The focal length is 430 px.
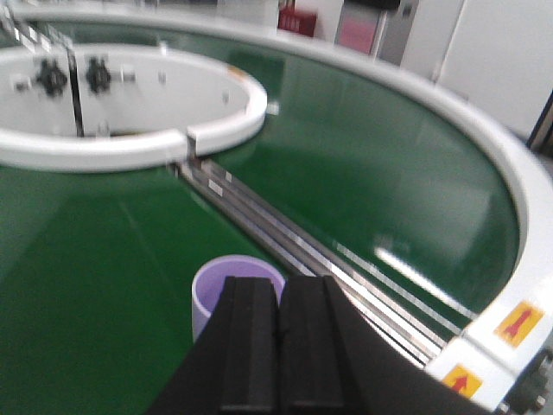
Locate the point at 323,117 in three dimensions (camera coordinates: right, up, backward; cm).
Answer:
(11.2, 18.3, -101.9)

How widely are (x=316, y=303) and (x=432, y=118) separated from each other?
3.632 ft

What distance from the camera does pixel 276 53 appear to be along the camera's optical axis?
1.50 metres

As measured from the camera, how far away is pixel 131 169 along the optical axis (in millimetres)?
680

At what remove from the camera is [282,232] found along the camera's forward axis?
59.8 cm

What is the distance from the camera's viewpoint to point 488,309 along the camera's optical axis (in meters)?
0.46

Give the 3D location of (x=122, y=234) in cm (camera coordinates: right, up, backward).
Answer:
(-19.4, -5.2, -54.3)

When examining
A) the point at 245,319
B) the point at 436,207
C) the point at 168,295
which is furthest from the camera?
the point at 436,207

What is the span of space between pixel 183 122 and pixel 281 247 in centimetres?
73.4

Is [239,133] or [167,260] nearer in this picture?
[167,260]

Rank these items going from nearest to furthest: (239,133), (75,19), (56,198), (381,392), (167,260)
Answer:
(381,392), (167,260), (56,198), (239,133), (75,19)

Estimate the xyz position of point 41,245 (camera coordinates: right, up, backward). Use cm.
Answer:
(-27.4, -6.1, -50.6)

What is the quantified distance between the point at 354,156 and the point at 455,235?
26.3cm

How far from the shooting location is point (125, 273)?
48.8 cm

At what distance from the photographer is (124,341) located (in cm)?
41.2

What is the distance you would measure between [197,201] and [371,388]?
0.58 metres

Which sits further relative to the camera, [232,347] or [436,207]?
[436,207]

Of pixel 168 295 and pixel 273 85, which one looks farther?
pixel 273 85

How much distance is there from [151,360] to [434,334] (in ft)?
0.99

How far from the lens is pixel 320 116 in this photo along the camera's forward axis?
3.349 ft

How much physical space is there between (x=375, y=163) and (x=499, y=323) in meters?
0.43

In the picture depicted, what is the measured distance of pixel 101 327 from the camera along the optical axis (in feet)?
1.39

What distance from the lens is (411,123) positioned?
1.06 metres
